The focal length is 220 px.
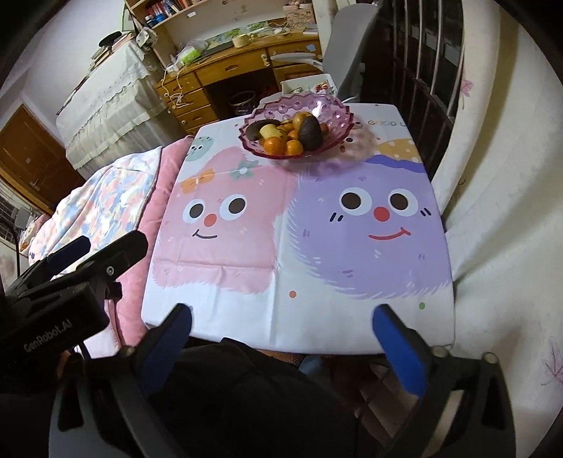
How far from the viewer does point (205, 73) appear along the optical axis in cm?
99.8

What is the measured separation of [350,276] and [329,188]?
0.187m

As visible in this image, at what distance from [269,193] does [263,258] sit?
146 millimetres

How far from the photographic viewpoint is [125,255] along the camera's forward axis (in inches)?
3.77

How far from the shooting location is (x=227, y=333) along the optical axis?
361 millimetres

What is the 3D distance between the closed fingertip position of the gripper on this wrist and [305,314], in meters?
0.234

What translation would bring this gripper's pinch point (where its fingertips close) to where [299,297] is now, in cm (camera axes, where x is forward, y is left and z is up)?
(22.9, -2.8, -5.6)

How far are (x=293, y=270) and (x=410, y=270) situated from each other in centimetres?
21.0

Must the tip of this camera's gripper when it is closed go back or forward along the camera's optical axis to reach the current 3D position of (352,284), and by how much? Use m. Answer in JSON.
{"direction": "forward", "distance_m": 0.216}

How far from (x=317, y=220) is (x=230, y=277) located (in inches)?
7.85

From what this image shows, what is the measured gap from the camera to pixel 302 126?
409mm

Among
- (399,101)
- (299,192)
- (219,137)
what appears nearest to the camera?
(299,192)

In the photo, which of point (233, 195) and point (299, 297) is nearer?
point (299, 297)

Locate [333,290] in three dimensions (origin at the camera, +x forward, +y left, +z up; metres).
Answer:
(0.349, -0.085, -0.081)

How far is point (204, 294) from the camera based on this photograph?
40.1cm

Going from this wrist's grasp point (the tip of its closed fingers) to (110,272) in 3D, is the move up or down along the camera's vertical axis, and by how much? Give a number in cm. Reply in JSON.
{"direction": "up", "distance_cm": 2.2}

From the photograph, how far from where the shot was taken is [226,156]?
54.4 centimetres

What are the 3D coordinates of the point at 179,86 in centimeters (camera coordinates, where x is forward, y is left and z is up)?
(105.3, 70.1, 106.5)

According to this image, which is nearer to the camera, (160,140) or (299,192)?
(299,192)

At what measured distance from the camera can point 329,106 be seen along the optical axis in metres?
0.469

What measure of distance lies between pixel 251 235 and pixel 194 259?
0.455 feet

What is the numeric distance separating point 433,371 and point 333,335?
28.1 cm

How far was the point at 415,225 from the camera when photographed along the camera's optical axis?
35.5 centimetres

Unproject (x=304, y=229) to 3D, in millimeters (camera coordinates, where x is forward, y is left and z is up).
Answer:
(405, -42, 24)

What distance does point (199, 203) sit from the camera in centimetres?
49.9

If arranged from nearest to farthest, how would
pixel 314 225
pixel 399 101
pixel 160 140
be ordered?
1. pixel 314 225
2. pixel 399 101
3. pixel 160 140

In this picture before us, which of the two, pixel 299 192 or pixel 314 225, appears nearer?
pixel 314 225
